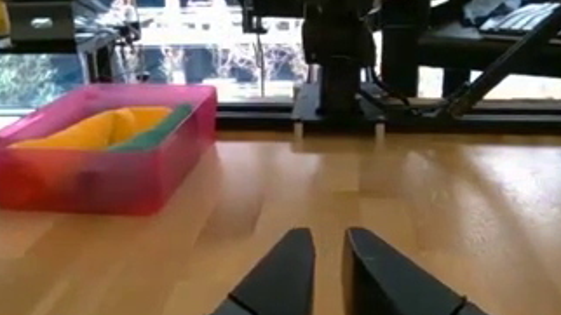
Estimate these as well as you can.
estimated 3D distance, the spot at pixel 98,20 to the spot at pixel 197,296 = 223.3 cm
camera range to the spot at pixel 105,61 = 242.4 cm
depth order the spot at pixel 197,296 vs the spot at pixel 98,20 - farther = the spot at pixel 98,20
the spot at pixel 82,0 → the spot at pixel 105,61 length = 27.5 cm
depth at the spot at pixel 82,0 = 226.1 cm
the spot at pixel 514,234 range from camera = 48.8 cm
